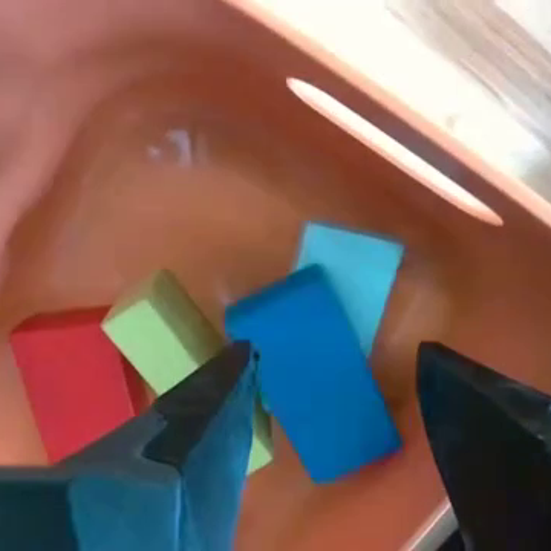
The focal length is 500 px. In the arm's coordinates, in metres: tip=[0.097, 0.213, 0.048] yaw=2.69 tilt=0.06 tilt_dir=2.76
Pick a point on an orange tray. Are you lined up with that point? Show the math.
Orange tray: pixel (531, 230)
Going straight down, the gripper lands at: (327, 317)
Gap right in the picture ≈ 0.033 m
Gap up in the picture ≈ 0.032 m
Picture right, in the arm's axes = (cos(yaw), sin(yaw)) = (cos(2.69), sin(2.69)) = (-0.900, 0.436)
Picture up, in the arm's axes = (-sin(yaw), cos(yaw)) = (-0.436, -0.900)
Move = gap right * picture right + gap up * picture up = 0.033 * (-0.900, 0.436) + 0.032 * (-0.436, -0.900) = (-0.044, -0.014) m
New position = tip + move = (0.097, 0.213) + (-0.044, -0.014) = (0.053, 0.199) m
Distance to move = sqrt((-0.044)^2 + (-0.014)^2) = 0.046 m
Lined up (within 0.02 m)? 0.046 >= 0.02, so no
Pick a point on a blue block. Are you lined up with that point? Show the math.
Blue block: pixel (317, 368)
Going straight down, the gripper lands at: (327, 317)
Gap right in the picture ≈ -0.003 m
Gap up in the picture ≈ -0.015 m
Picture right, in the arm's axes = (cos(yaw), sin(yaw)) = (cos(2.69), sin(2.69)) = (-0.900, 0.436)
Picture up, in the arm's axes = (-sin(yaw), cos(yaw)) = (-0.436, -0.900)
Move = gap right * picture right + gap up * picture up = -0.003 * (-0.900, 0.436) + (-0.015) * (-0.436, -0.900) = (0.009, 0.012) m
New position = tip + move = (0.097, 0.213) + (0.009, 0.012) = (0.106, 0.225) m
Distance to move = sqrt(0.009^2 + 0.012^2) = 0.015 m
Lined up (within 0.02 m)? 0.015 < 0.02, so yes
